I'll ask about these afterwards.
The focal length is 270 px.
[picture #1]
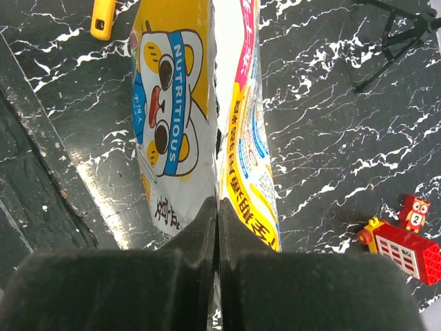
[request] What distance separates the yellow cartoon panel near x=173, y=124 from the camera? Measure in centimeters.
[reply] 19.8 cm
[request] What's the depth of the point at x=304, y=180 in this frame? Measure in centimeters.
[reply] 47.7 cm
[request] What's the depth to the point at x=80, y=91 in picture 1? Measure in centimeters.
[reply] 36.0 cm
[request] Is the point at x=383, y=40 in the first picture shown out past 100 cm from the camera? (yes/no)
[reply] No
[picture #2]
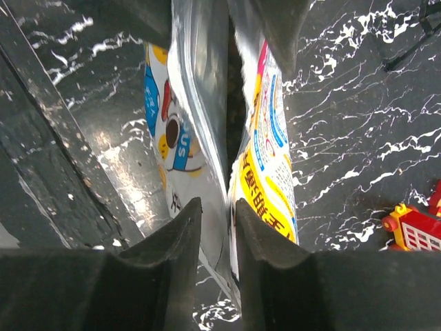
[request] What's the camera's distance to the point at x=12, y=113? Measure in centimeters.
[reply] 34.9 cm
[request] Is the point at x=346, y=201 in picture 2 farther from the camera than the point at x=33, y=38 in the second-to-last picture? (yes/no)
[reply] Yes
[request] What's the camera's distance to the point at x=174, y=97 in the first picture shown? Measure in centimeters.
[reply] 19.5 cm
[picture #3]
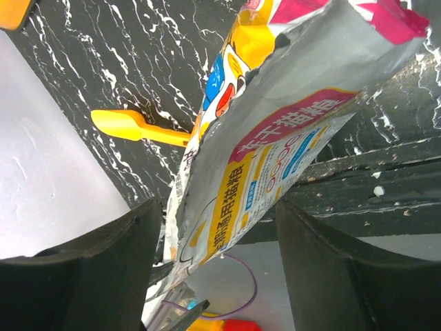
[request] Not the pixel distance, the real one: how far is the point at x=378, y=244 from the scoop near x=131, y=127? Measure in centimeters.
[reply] 49.0 cm
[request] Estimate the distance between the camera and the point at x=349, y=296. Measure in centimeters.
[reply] 6.4 cm
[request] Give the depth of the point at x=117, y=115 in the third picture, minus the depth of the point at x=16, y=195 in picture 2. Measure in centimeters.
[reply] 15.4 cm
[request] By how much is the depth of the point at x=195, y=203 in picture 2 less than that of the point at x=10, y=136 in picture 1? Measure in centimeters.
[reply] 21.1 cm
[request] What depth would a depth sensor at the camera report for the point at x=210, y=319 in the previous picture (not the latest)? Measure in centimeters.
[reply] 46.8 cm
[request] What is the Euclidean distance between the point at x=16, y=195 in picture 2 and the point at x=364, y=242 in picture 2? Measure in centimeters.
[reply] 58.1 cm
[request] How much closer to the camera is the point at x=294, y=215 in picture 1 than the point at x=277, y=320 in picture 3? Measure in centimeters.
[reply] 24.6 cm
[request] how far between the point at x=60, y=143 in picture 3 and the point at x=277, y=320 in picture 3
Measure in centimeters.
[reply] 75.5 cm
